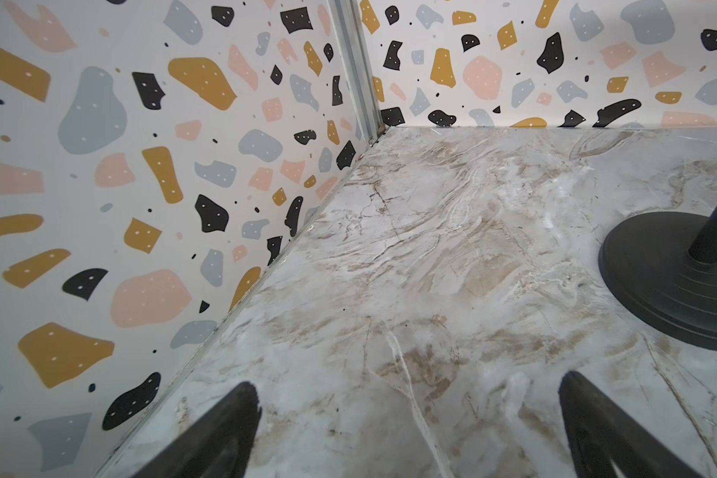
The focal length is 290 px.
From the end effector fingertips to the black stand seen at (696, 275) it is 23.2 centimeters.
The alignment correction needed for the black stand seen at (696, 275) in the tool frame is 20.6 centimeters to the right and 2.7 centimeters down.
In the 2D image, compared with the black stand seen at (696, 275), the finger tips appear lower.
